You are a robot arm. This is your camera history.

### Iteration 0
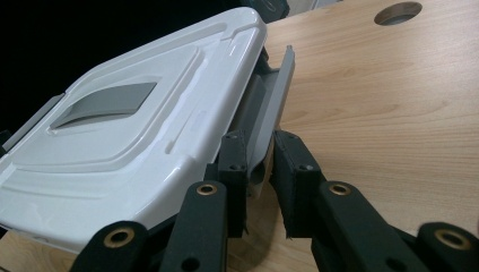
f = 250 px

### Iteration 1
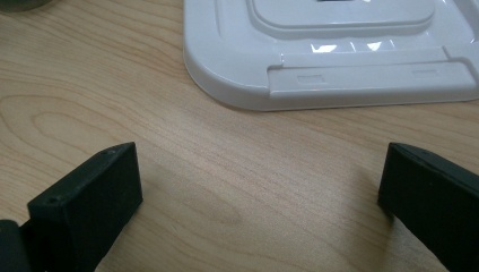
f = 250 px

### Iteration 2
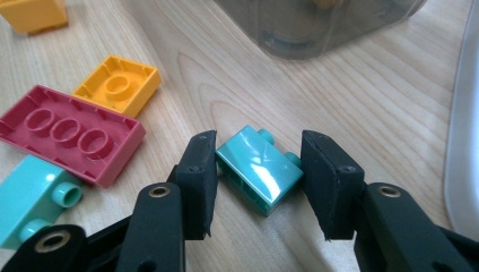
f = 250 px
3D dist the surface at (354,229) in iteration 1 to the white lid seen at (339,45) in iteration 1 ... 8.7 centimetres

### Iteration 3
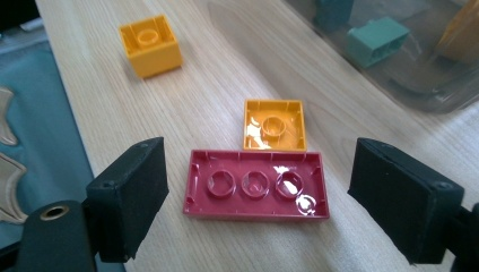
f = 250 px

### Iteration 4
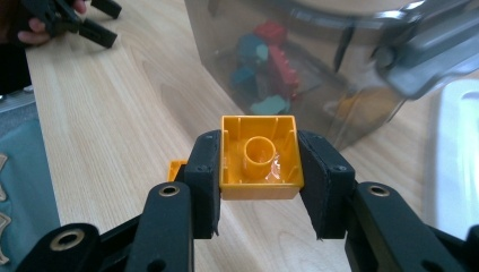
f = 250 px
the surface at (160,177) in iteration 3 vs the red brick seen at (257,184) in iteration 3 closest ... the surface at (160,177) in iteration 3
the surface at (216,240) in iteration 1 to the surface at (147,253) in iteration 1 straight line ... 2.5 centimetres

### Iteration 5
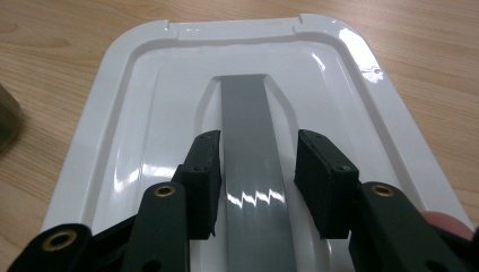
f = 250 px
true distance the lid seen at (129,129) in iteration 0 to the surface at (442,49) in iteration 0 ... 29.0 centimetres
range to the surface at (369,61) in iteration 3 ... 15.6 centimetres
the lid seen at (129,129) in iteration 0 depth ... 15.8 centimetres
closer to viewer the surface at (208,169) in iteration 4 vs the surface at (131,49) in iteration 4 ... the surface at (208,169) in iteration 4
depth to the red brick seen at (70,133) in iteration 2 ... 11.6 centimetres
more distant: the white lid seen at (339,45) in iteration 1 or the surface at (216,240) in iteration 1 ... the white lid seen at (339,45) in iteration 1
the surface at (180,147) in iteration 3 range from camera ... 13.9 centimetres
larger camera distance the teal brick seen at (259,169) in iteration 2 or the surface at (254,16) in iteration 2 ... the surface at (254,16) in iteration 2
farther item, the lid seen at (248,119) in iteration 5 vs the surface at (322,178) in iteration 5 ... the lid seen at (248,119) in iteration 5
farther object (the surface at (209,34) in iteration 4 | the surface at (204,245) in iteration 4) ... the surface at (209,34) in iteration 4
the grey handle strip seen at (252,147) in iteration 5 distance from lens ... 10.3 centimetres
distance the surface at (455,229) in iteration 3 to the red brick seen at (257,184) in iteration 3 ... 7.3 centimetres
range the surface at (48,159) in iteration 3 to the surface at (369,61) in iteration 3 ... 25.3 centimetres
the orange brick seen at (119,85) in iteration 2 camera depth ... 13.3 centimetres
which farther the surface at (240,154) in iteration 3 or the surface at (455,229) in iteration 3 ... the surface at (240,154) in iteration 3
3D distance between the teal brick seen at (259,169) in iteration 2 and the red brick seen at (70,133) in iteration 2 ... 9.4 centimetres
